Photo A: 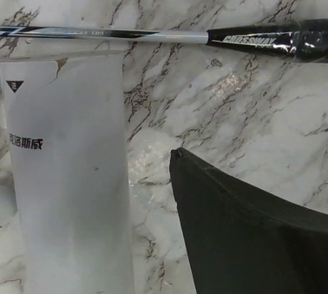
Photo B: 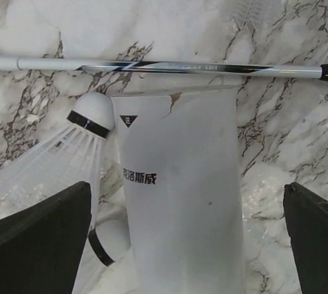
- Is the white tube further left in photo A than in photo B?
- yes
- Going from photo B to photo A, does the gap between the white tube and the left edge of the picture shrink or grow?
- shrink
